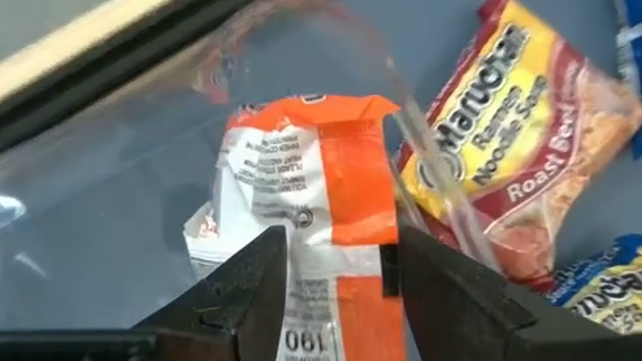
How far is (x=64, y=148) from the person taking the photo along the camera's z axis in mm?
213

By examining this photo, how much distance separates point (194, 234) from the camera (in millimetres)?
124

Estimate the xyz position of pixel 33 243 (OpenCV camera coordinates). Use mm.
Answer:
(-149, 33, 212)

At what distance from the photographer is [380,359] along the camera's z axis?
0.365ft

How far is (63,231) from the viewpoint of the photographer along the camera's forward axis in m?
0.214

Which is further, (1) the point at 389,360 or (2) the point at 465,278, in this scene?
(1) the point at 389,360

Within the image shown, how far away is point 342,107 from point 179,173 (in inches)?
5.48

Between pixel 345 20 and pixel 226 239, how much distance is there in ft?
0.526

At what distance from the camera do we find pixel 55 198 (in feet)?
0.698

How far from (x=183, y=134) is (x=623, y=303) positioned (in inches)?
9.88

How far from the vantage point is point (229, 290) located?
0.070 metres

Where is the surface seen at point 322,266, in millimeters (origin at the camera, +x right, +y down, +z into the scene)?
(0, 22, 109)

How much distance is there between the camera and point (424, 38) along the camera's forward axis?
0.787 ft

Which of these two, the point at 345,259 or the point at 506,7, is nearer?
the point at 345,259

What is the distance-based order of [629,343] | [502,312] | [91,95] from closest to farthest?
1. [629,343]
2. [502,312]
3. [91,95]

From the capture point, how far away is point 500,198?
0.693 feet

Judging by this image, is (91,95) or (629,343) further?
(91,95)

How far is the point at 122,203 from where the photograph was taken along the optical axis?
21.8 cm

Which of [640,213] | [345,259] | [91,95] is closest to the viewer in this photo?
[345,259]

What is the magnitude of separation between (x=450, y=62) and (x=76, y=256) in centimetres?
23.1

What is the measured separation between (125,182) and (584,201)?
0.268m

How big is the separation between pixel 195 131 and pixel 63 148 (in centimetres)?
6.9

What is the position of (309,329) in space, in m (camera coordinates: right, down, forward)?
(-0.003, 0.039, 0.111)
